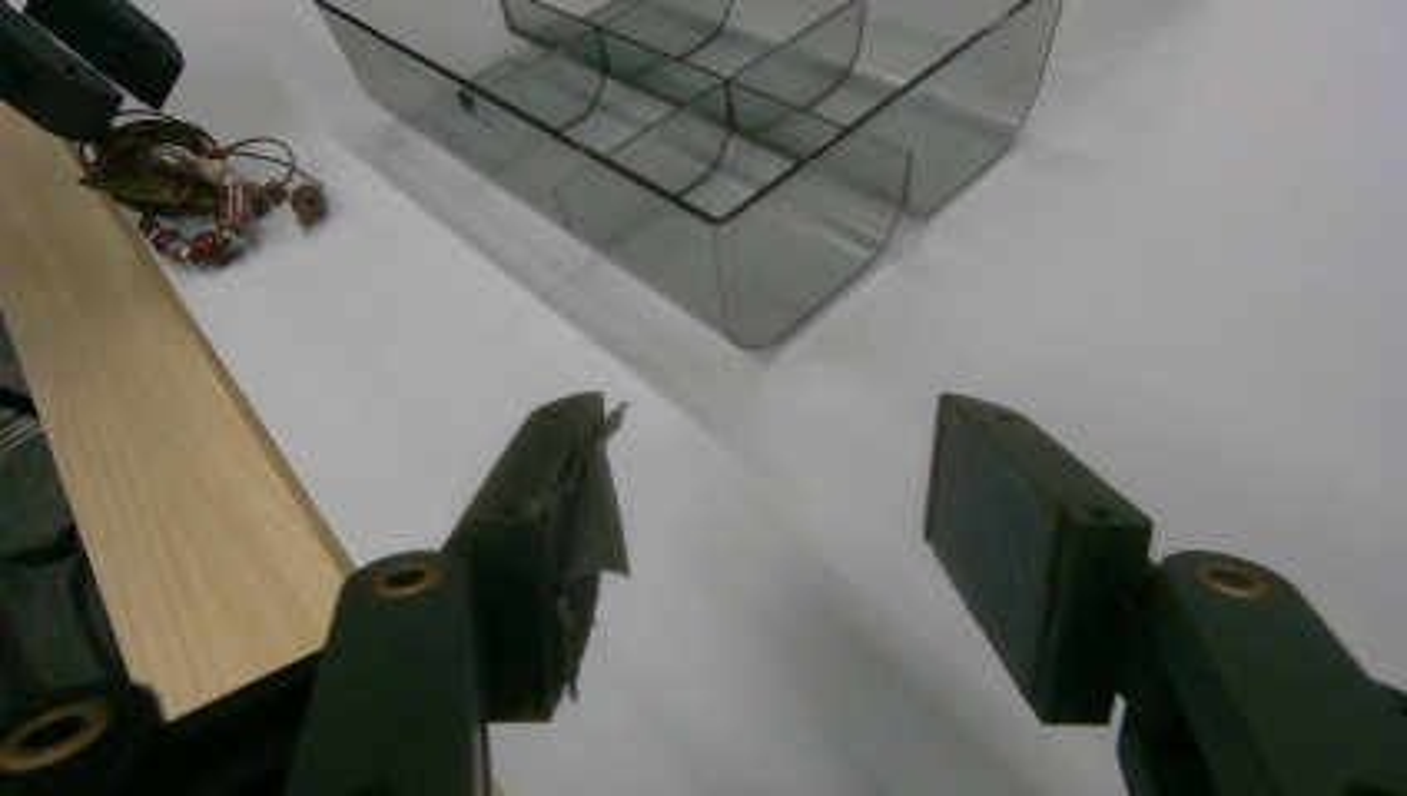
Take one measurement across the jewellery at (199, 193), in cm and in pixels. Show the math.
Real size ≈ 7.5 cm
Edges: (84, 169), (320, 220)
Size in pixels = √((320 − 84)² + (220 − 169)²) = 241 px
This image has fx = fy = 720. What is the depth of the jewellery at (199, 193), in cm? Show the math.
Distance = focal length × real size / size in pixels = 720 × 7.5 / 241 = 22.4 cm
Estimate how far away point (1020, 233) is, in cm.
18.7
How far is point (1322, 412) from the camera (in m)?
0.15
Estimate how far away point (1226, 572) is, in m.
0.07
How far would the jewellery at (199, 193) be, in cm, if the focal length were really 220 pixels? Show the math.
Distance = focal length × real size / size in pixels = 220 × 7.5 / 241 = 6.8 cm
